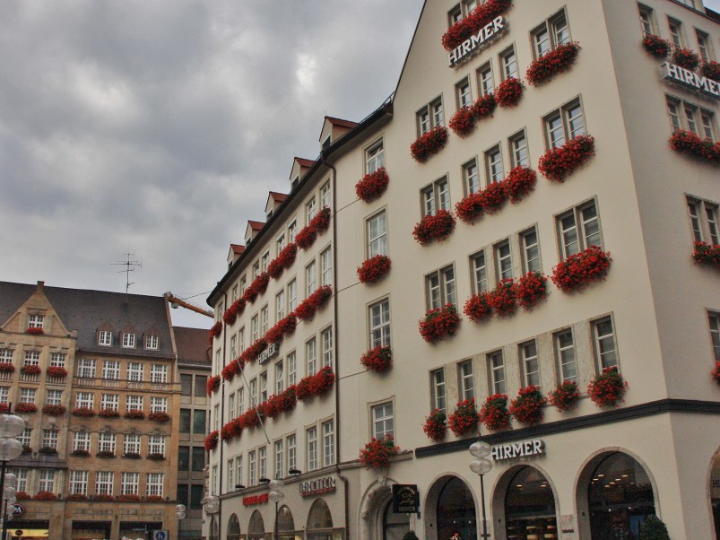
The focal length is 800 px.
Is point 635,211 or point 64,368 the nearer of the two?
point 635,211

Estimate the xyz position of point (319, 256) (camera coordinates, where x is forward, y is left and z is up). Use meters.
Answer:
(39.55, 2.00, 0.69)

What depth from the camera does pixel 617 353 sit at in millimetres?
22028

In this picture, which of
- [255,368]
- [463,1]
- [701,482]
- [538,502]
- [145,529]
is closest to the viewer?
[701,482]

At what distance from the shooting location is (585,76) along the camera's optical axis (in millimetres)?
25018

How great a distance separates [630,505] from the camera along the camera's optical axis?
2147 centimetres

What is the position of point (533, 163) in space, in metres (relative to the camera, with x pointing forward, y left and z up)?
(26.31, -5.73, 3.51)

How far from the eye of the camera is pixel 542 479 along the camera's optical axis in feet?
79.2

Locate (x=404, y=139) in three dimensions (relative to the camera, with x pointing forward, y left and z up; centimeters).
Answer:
(3377, -190, 553)

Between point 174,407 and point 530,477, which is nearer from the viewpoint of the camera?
point 530,477

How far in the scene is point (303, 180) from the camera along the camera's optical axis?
1656 inches

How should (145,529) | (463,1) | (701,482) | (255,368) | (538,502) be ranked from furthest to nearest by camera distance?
(145,529) > (255,368) > (463,1) > (538,502) > (701,482)

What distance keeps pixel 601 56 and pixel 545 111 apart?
253 centimetres

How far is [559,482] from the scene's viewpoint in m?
23.1

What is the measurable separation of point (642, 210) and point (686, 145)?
10.8 feet

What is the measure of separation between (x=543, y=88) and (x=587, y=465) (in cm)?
1225

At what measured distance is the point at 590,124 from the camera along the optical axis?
24477mm

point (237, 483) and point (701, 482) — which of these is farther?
point (237, 483)

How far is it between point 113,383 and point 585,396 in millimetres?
63860

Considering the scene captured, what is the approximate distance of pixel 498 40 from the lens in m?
28.9

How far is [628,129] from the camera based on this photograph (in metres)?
23.3

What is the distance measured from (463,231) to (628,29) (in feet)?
28.6

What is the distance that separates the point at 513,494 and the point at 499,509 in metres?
0.63
